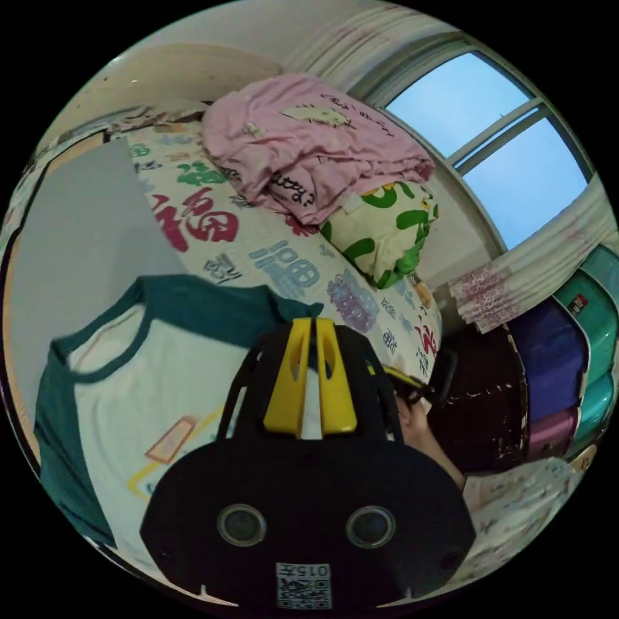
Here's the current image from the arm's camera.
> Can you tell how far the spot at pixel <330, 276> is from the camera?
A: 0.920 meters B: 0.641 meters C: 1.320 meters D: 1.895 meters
B
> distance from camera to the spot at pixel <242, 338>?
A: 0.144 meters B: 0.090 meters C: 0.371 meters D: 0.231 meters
C
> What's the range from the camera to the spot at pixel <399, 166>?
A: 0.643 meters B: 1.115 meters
A
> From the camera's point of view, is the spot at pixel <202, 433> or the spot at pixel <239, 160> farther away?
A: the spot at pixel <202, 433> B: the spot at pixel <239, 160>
B
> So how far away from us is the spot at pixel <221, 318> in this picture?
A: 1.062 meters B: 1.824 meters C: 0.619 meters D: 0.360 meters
D
